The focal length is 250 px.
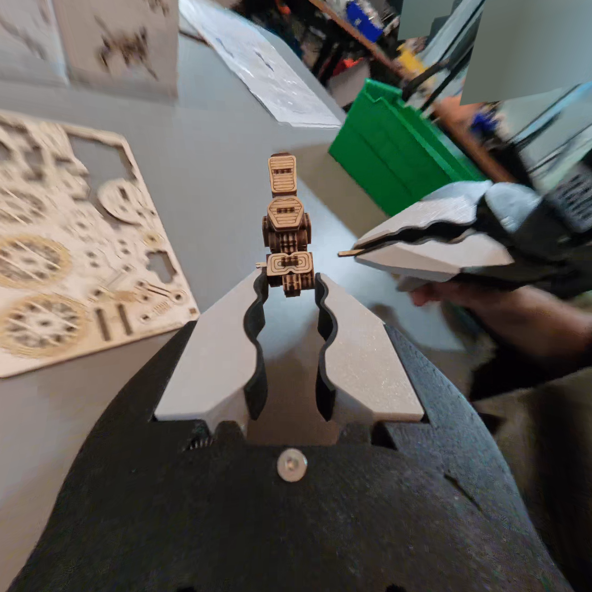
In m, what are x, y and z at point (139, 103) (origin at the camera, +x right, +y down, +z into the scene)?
(-0.145, -0.179, 0.230)

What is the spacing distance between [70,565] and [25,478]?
9.7 cm

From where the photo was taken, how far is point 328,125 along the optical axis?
0.475m

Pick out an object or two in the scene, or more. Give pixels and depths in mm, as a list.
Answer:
- model (286, 224): 131 mm
- table (224, 134): 280 mm

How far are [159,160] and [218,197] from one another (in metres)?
0.054

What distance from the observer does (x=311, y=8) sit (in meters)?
1.763

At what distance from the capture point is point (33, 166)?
0.152 metres

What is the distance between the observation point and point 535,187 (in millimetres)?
1274

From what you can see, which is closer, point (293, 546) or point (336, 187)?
point (293, 546)

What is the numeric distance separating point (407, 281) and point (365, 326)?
0.397 feet

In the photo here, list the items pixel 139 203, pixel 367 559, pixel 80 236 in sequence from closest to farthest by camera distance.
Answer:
pixel 367 559
pixel 80 236
pixel 139 203

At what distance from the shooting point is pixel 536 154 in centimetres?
469.7

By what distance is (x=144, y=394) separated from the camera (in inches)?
2.66

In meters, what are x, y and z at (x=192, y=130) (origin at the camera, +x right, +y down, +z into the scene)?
(-0.105, -0.169, 0.254)

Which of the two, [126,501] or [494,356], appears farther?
[494,356]

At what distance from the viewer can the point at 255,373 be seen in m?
0.074

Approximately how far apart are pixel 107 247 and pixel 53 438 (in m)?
0.102

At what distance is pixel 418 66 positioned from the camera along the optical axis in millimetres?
3288
